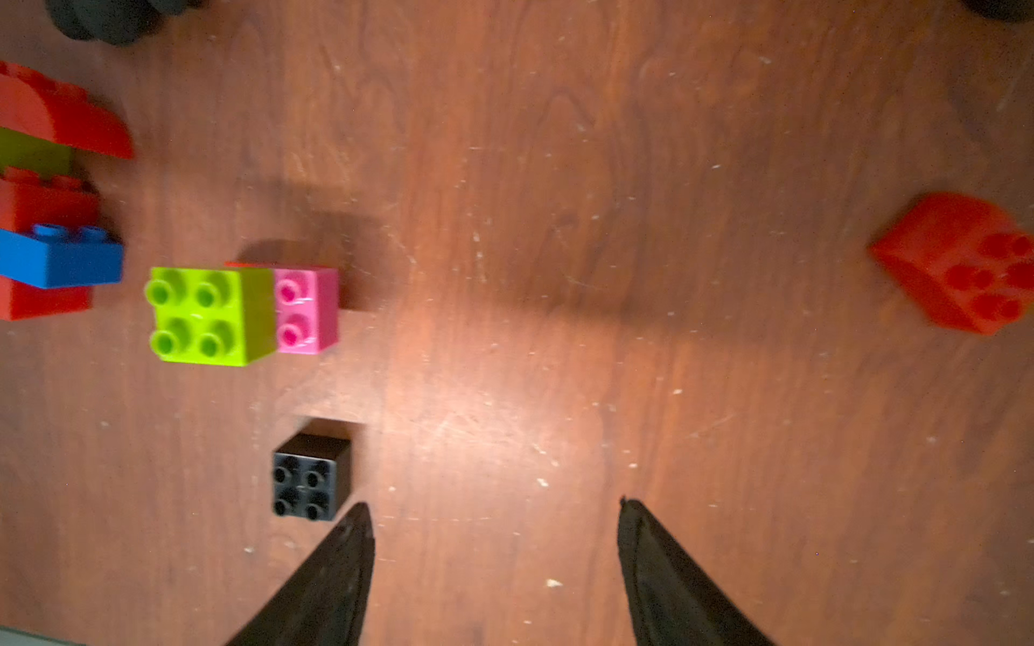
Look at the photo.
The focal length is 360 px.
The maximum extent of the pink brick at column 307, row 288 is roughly 3.2 cm.
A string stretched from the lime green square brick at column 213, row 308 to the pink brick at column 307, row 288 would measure 3.0 cm.
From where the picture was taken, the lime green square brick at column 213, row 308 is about 12.4 cm away.
